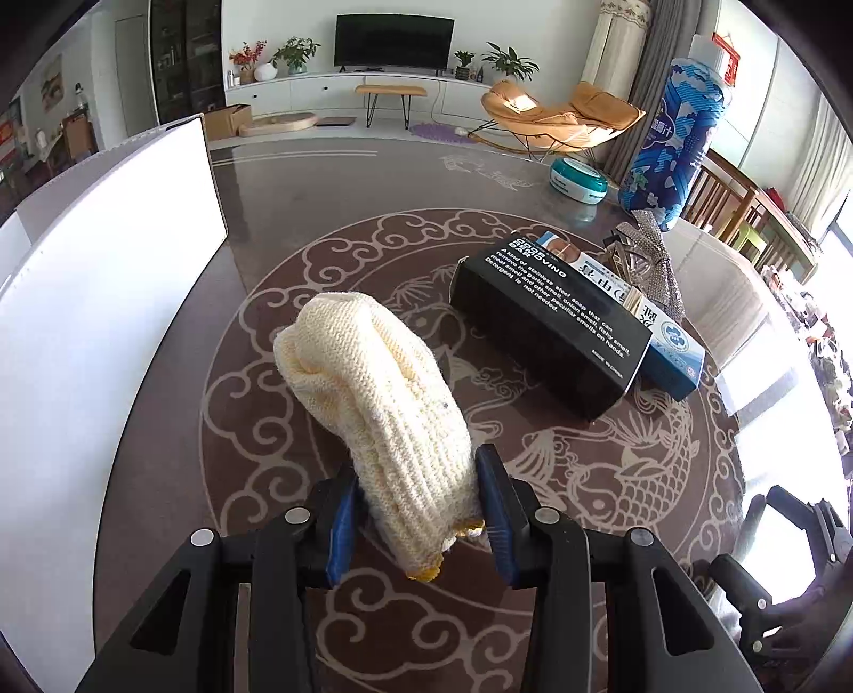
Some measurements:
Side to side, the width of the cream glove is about 4 cm.
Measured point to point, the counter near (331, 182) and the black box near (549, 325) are 25 cm apart.
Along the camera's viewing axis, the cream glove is 10 cm out.
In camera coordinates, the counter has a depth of 27 cm.
